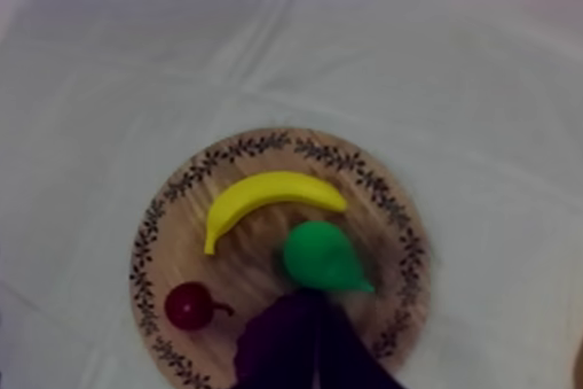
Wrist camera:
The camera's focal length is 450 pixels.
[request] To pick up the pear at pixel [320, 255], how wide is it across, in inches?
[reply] Roughly 2.6 inches
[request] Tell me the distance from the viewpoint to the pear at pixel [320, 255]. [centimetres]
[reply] Roughly 37.8 centimetres
